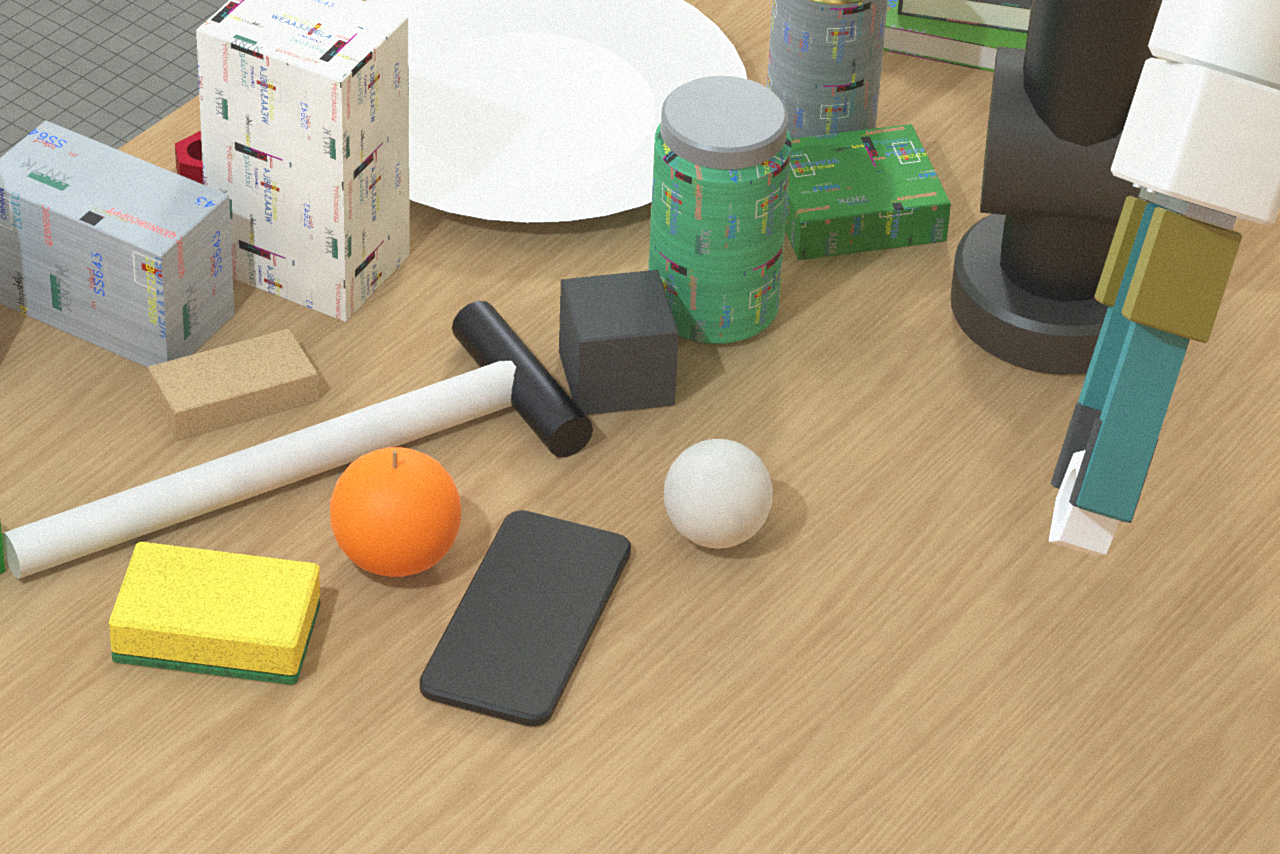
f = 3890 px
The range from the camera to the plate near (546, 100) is 2.32 m.
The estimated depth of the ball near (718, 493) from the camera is 2.00 m.
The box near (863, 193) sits 2.22 m from the camera.
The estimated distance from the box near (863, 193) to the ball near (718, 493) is 0.29 m.
